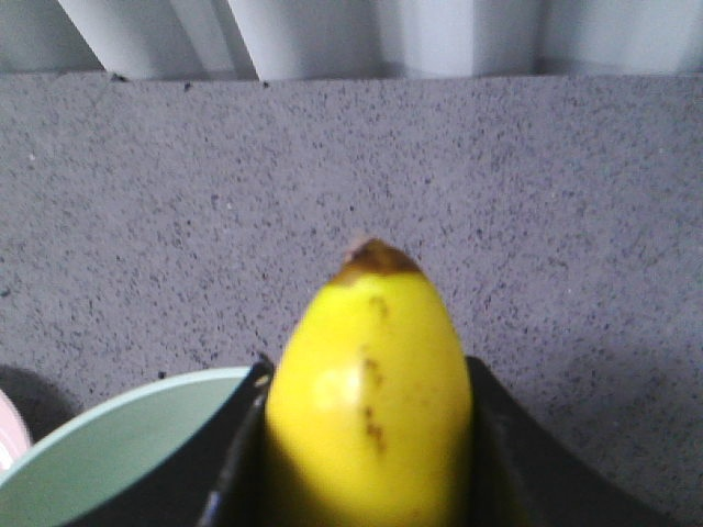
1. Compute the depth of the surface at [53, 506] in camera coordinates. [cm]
From the viewpoint of this photo, the surface at [53, 506] is 17.9 centimeters away.
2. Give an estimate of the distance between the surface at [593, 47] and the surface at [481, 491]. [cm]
From the surface at [593, 47] to the surface at [481, 491] it is 35.8 centimeters.
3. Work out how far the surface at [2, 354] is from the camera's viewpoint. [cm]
From the lens, the surface at [2, 354] is about 30.0 centimeters away.
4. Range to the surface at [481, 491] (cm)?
Along the camera's viewing axis, the surface at [481, 491] is 6.9 centimeters out.
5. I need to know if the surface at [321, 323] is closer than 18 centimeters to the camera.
Yes.
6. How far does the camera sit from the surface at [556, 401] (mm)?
Measured from the camera, the surface at [556, 401] is 241 millimeters away.
